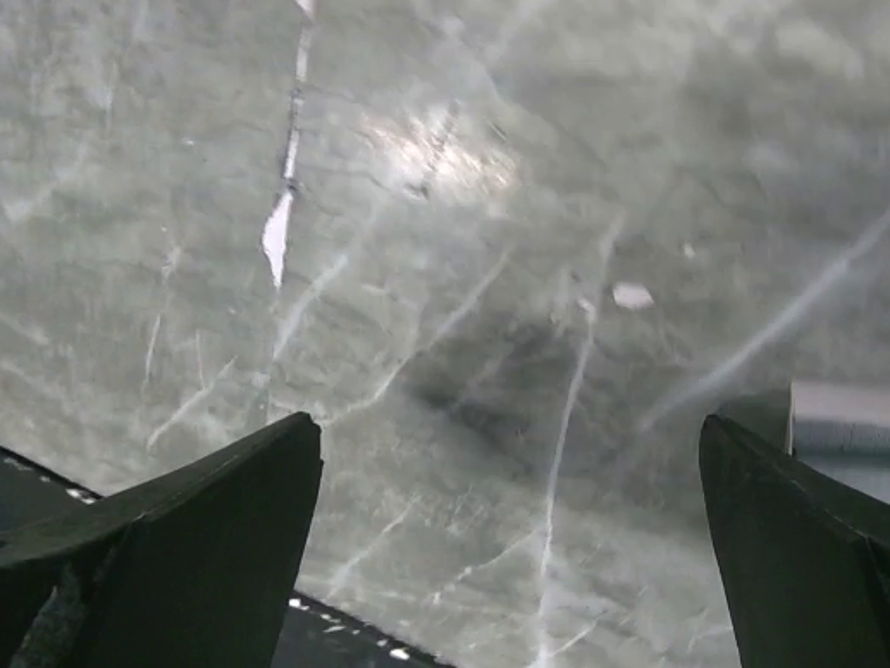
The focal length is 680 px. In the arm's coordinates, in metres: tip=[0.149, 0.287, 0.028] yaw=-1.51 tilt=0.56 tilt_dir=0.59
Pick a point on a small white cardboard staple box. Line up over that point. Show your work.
Small white cardboard staple box: at (889, 445)
Spot straight below the gripper: (531, 400)
Gap right in the picture: about 0.077 m
Gap up in the picture: about 0.002 m
Picture right, in the arm's axes = (cos(yaw), sin(yaw)) = (cos(-1.51), sin(-1.51)) = (0.061, -0.998)
Picture up, in the arm's axes = (-sin(yaw), cos(yaw)) = (0.998, 0.061)
Move = gap right * picture right + gap up * picture up = 0.077 * (0.061, -0.998) + 0.002 * (0.998, 0.061) = (0.007, -0.077) m
Goal = tip + move = (0.149, 0.287) + (0.007, -0.077) = (0.156, 0.210) m
Length of the move = sqrt(0.007^2 + (-0.077)^2) = 0.077 m
Lined up before the move (within 0.02 m)? 0.077 >= 0.02, so no
